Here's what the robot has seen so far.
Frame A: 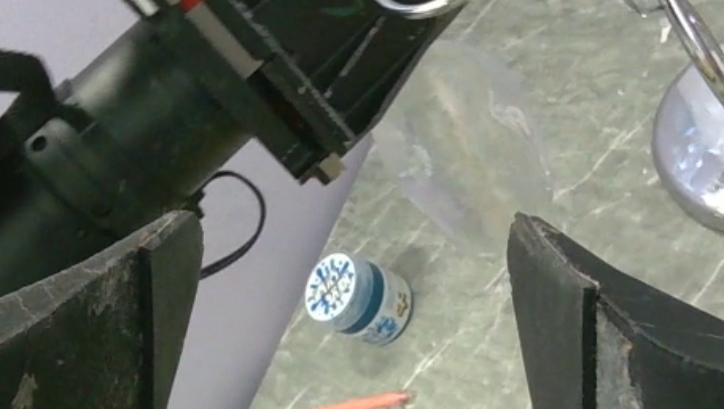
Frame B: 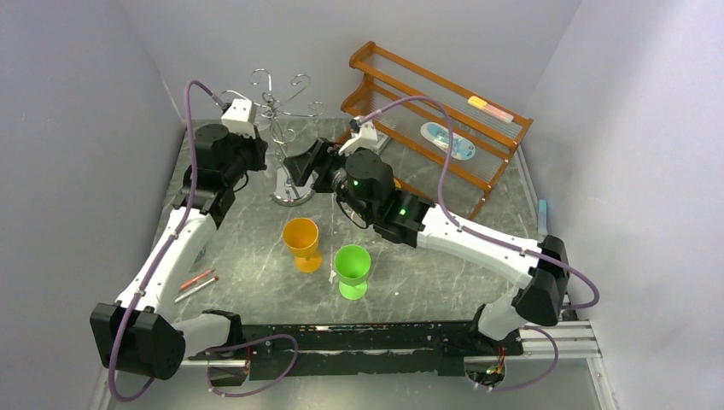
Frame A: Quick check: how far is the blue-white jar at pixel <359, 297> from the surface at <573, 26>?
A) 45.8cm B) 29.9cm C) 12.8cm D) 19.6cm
B
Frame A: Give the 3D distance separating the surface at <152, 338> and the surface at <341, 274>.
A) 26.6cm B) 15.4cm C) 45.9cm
C
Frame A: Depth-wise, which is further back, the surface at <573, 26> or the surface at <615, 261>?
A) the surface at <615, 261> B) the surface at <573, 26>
B
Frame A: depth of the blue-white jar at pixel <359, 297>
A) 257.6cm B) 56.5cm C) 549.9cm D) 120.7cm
B
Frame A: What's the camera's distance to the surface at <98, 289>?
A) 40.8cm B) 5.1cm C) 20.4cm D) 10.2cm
D
